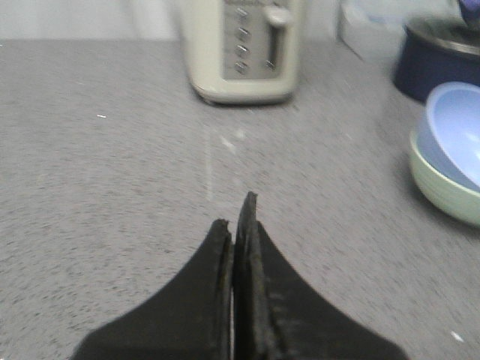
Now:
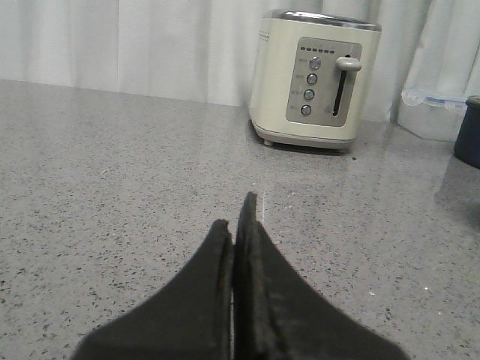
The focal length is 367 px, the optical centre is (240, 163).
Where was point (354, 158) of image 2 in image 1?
[296, 108]
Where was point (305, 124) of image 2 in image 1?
[244, 83]
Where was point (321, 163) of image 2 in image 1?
[263, 122]
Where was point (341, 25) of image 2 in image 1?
out of view
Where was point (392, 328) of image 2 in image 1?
hidden
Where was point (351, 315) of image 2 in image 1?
hidden
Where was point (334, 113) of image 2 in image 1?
[272, 68]
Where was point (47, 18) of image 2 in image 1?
out of view
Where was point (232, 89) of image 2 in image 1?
[165, 22]
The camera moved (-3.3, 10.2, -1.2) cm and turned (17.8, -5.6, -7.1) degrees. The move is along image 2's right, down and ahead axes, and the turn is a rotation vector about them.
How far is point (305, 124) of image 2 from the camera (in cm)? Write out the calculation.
Same point in image 1: (244, 83)
Lens distortion: small
With the camera's turn undone = (244, 83) rotated by (-17.8, 5.6, 7.1) degrees = (283, 201)
Parallax in y = 201 - 124 = 77 px
Pixels from centre = 201 - 163 = 38 px
Depth = (focal length * move down - pixels from centre * move ahead) / parallax = (367 * 10.2 - 38 * (-1.2)) / 77 = (3743.4 - (-45.6)) / 77 = 3789 / 77 = 49.2 cm
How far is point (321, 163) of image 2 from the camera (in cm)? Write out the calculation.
Same point in image 1: (263, 122)
Lens distortion: small
With the camera's turn undone = (263, 122) rotated by (-17.8, 5.6, 7.1) degrees = (298, 243)
Parallax in y = 243 - 163 = 80 px
Pixels from centre = 243 - 163 = 80 px
Depth = (focal length * move down - pixels from centre * move ahead) / parallax = (367 * 10.2 - 80 * (-1.2)) / 80 = (3743.4 - (-96)) / 80 = 3839.4 / 80 = 48.0 cm
